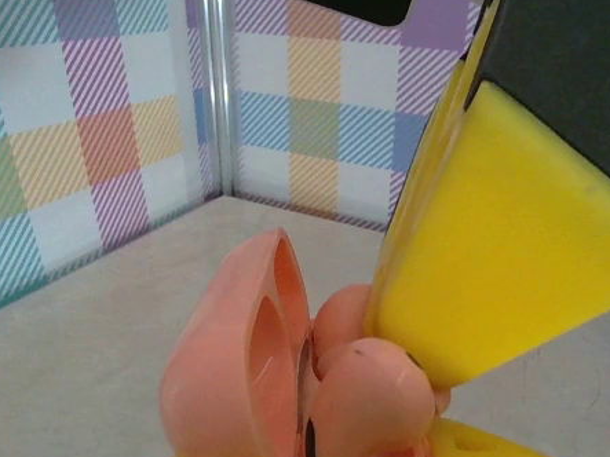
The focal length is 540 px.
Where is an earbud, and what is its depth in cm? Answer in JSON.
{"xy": [372, 408], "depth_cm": 6.3}
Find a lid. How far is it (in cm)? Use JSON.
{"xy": [229, 387], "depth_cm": 5.6}
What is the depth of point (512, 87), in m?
0.065
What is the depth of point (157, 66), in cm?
75.2
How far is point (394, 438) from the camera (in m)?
0.064
